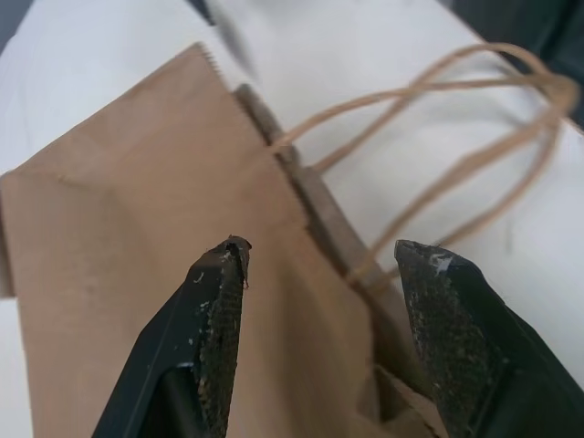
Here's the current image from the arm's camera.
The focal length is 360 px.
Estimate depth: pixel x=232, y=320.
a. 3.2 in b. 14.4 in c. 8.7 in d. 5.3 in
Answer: a. 3.2 in
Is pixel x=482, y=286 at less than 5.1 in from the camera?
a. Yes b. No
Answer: a. Yes
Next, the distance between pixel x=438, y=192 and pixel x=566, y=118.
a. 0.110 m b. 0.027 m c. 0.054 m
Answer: c. 0.054 m
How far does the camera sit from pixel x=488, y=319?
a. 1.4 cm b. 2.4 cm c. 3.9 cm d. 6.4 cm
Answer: d. 6.4 cm
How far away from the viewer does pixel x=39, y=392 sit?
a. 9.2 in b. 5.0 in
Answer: b. 5.0 in
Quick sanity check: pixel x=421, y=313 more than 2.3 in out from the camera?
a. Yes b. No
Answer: a. Yes
